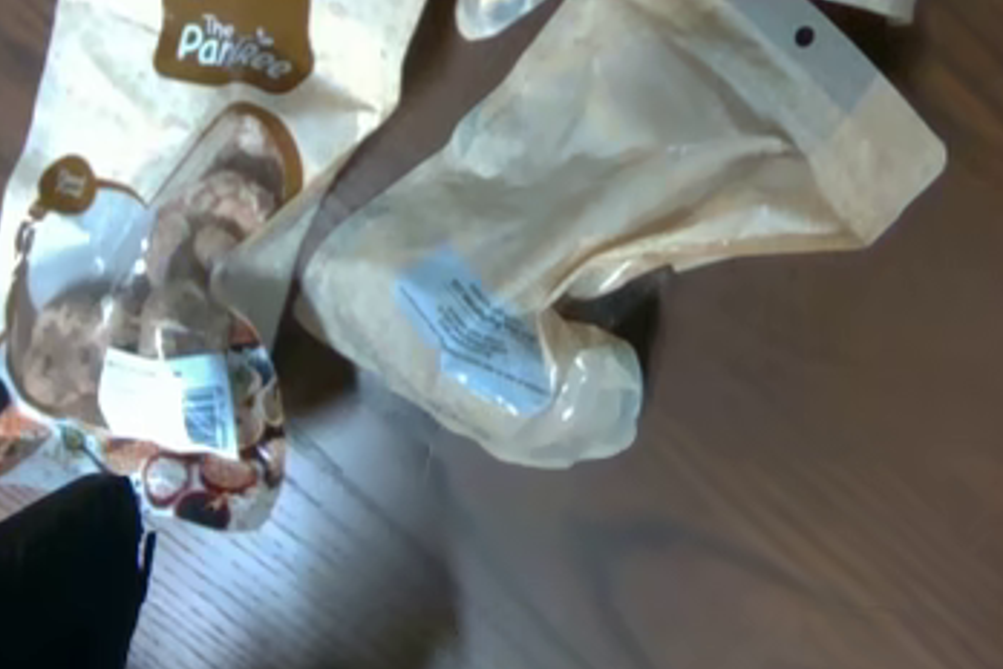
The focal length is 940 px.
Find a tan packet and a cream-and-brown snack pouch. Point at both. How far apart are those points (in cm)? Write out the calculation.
Tan packet: pixel (690, 136), depth ≈ 33.4 cm
Cream-and-brown snack pouch: pixel (229, 41), depth ≈ 35.9 cm
Gap across the image ≈ 17.7 cm
Depth gap = 35.9 − 33.4 = 2.5 cm
Total distance = √(gap across the image² + depth gap²) = √(17.7² + 2.5²) = 17.9 cm
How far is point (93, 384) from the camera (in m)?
0.330
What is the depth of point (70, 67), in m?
0.367
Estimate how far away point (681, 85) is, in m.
0.343
